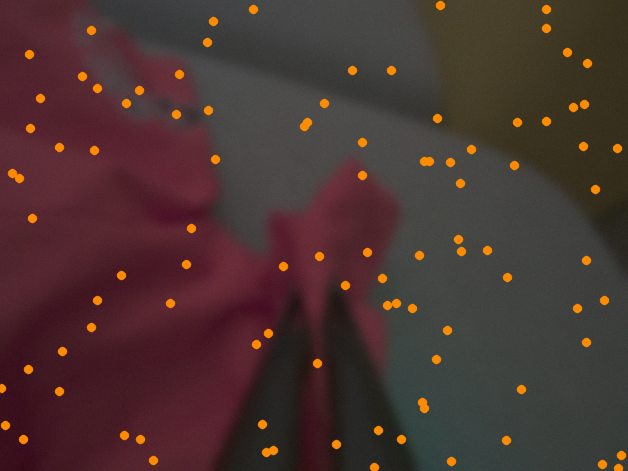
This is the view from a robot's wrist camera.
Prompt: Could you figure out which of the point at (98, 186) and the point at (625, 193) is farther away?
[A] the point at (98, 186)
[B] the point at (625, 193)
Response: B

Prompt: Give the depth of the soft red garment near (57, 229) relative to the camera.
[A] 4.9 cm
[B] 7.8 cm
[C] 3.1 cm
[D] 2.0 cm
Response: B

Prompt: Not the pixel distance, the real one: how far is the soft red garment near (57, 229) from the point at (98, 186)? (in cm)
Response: 1.7 cm

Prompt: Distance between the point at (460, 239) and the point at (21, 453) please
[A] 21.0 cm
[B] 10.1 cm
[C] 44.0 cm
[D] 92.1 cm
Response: A

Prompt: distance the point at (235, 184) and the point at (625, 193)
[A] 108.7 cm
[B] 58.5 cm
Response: B

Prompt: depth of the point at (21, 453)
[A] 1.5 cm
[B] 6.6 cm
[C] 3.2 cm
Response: B

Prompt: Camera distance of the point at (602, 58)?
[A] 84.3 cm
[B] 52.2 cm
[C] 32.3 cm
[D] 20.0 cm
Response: C

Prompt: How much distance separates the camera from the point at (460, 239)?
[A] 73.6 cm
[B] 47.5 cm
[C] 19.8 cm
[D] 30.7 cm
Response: C

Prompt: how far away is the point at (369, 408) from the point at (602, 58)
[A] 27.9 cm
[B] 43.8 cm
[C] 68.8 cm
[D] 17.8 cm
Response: B

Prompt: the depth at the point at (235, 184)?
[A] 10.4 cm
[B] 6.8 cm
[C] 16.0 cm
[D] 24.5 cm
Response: C

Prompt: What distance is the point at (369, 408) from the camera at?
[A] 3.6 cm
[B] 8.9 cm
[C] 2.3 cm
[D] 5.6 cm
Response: D

